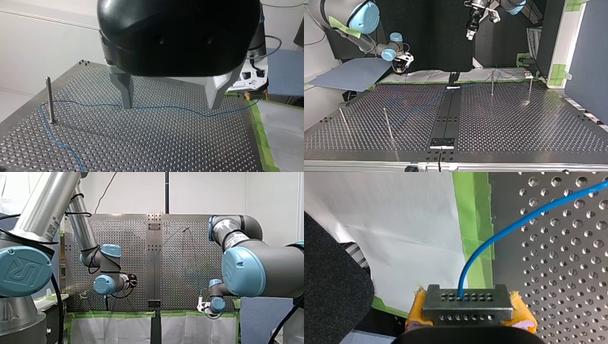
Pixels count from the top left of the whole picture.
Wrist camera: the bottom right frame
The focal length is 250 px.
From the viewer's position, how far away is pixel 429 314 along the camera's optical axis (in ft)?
0.360

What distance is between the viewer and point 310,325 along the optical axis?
17.64 inches

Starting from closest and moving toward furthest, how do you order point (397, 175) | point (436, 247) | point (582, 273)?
point (582, 273)
point (397, 175)
point (436, 247)

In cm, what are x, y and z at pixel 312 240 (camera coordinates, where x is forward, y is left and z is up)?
(47.1, 26.7, 3.3)

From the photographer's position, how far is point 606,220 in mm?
216

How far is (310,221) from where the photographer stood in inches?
18.76

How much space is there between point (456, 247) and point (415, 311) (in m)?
0.219

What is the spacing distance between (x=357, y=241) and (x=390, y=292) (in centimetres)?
12.2

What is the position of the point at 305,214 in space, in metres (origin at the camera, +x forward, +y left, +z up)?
(0.475, 0.281, 0.082)

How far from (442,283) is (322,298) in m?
0.241

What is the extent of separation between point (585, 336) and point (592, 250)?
13.7 cm

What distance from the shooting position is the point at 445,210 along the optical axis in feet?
0.981

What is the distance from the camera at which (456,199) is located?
0.280m

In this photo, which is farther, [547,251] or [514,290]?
[514,290]

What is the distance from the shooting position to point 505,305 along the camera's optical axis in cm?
11.0

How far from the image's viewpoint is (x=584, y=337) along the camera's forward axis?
0.317m

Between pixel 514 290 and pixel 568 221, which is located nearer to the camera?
pixel 568 221
